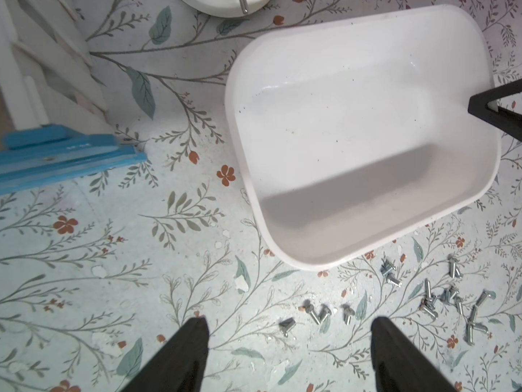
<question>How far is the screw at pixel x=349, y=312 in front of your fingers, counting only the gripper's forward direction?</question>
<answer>Roughly 12.1 cm</answer>
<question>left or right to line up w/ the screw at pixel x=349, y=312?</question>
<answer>Right</answer>
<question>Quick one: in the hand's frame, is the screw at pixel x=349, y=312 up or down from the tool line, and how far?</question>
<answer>Down by 14.4 cm</answer>
